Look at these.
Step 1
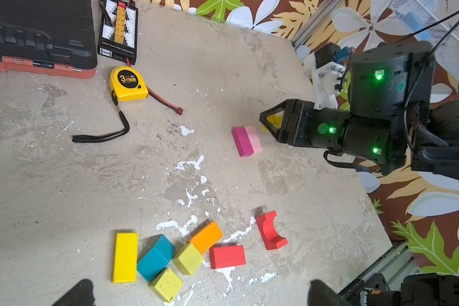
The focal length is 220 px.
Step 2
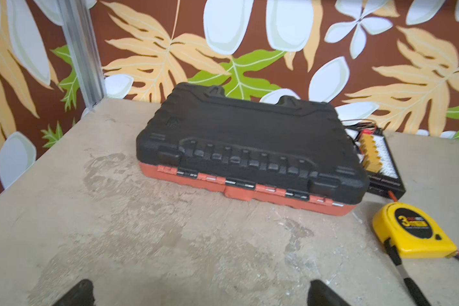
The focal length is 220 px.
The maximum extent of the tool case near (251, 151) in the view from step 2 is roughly 25.4 centimetres.
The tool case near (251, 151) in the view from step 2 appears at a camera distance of 24.6 centimetres.
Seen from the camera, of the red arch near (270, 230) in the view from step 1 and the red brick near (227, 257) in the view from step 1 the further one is the red arch.
